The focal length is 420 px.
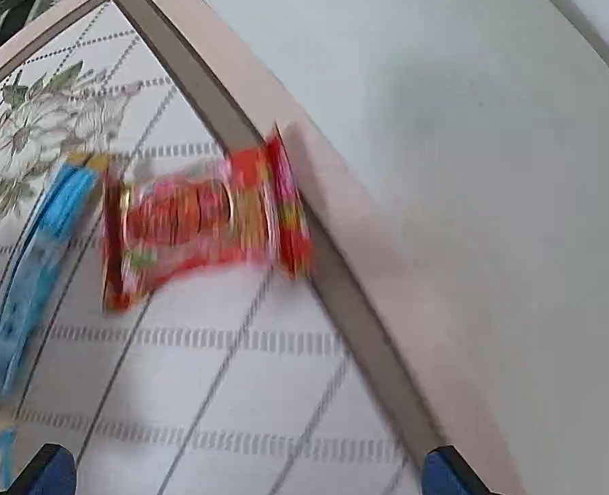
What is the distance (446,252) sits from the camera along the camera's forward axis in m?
0.22

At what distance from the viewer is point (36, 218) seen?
0.715ft

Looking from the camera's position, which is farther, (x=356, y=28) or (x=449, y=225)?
(x=356, y=28)

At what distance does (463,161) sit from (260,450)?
0.663 feet

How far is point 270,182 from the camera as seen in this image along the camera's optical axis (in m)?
0.20

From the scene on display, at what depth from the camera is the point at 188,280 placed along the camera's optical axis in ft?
0.74

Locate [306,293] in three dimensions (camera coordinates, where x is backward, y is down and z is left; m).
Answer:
(-0.221, 0.024, -0.001)

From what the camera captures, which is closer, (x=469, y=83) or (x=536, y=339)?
(x=536, y=339)

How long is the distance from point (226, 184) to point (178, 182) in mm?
27

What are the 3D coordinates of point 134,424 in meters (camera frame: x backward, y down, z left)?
(-0.208, 0.099, 0.096)

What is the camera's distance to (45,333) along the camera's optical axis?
22.2 cm

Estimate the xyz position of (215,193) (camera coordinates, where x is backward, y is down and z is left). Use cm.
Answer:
(-20.6, -2.8, 4.4)

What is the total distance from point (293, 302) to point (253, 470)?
0.09 m

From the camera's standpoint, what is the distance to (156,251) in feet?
0.66

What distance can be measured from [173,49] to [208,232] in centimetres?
15.4

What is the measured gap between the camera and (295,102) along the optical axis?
247mm

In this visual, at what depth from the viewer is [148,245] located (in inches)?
7.97

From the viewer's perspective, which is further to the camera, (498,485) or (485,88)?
(485,88)

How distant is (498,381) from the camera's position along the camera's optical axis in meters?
0.21

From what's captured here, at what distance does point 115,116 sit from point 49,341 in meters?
0.15

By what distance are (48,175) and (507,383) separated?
0.32 metres
